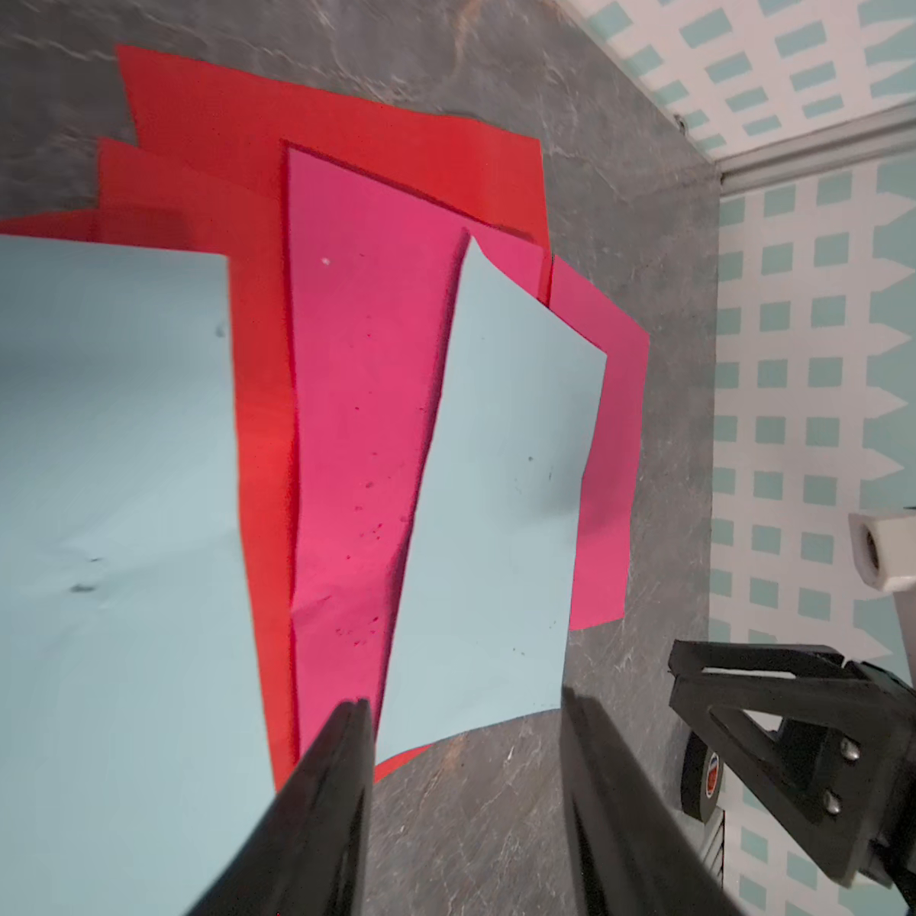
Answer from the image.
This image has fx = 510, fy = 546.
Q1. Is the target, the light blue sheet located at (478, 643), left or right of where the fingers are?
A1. right

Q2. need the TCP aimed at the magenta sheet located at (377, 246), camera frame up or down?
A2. up

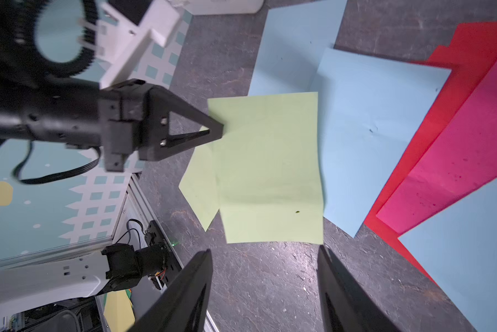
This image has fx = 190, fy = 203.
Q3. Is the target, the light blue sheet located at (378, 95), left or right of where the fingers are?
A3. right

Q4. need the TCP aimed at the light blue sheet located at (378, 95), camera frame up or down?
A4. up

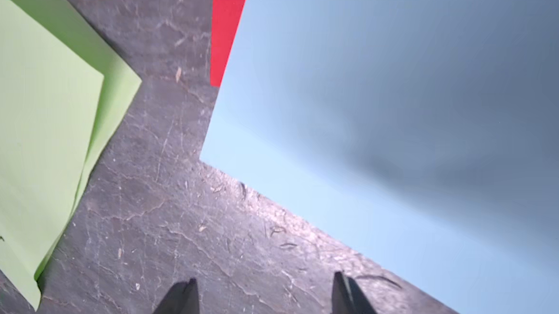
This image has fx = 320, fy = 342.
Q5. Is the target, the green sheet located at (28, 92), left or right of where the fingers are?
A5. left

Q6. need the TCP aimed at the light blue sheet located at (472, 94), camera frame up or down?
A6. up

